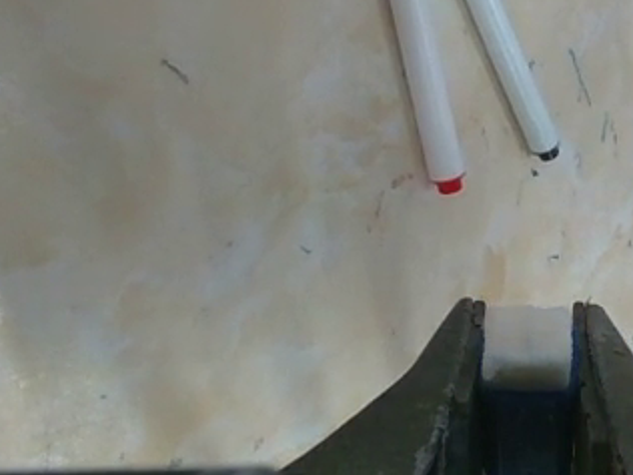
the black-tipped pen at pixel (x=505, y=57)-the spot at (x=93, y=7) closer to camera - the spot at (x=93, y=7)
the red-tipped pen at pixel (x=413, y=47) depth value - 0.222 m
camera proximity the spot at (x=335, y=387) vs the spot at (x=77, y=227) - the spot at (x=77, y=227)
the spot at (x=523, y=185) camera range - 0.272 m
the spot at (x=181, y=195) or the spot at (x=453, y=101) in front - the spot at (x=181, y=195)
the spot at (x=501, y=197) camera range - 0.265 m
